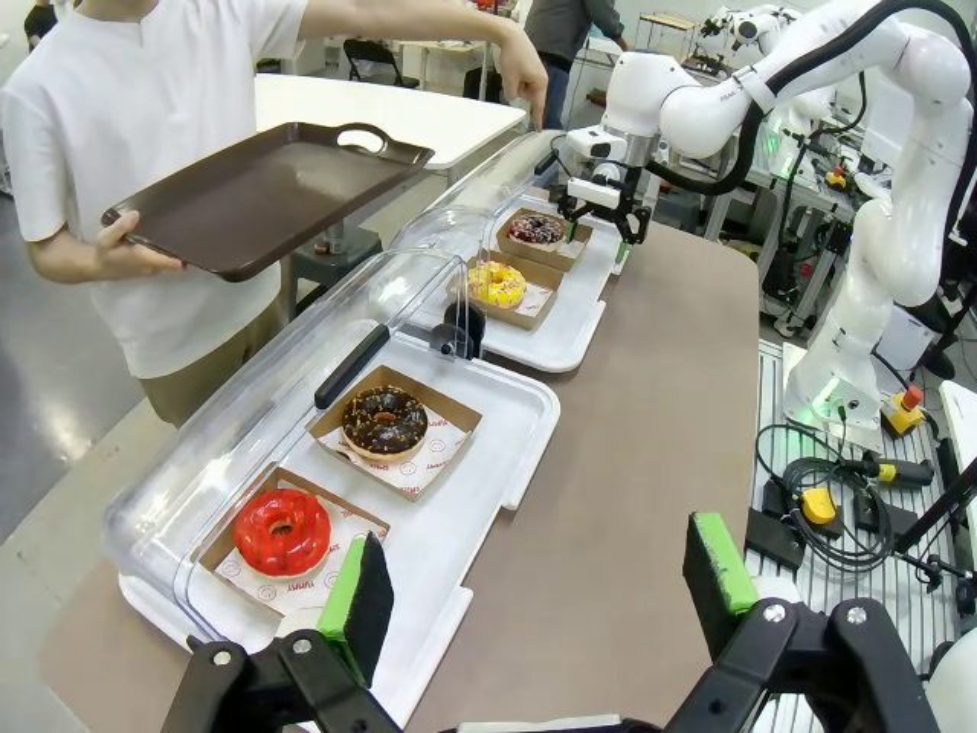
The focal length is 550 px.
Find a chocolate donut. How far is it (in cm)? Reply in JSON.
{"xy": [385, 423], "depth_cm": 57.9}
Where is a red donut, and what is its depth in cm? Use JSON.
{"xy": [283, 527], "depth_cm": 47.3}
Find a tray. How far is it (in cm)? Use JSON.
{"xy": [435, 538], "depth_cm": 51.6}
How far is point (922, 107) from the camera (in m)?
0.529
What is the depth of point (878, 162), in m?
1.771
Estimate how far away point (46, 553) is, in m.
1.207
